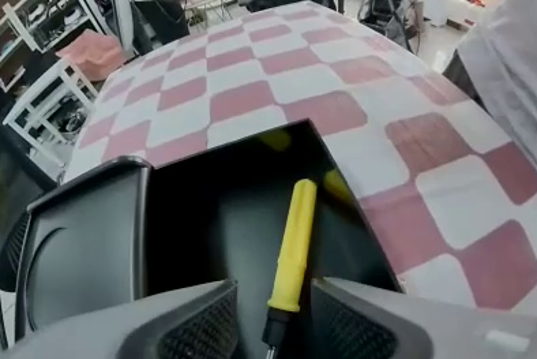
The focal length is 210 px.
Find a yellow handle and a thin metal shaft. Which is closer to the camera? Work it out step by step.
Yellow handle: pixel (299, 223), depth ≈ 14.4 cm
Thin metal shaft: pixel (271, 351), depth ≈ 11.1 cm
Comparison: 11.1 < 14.4
Answer: thin metal shaft
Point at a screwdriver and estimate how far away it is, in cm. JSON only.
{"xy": [284, 300], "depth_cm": 12.2}
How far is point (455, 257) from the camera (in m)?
0.13
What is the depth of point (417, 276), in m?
0.13
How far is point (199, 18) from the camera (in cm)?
300.9
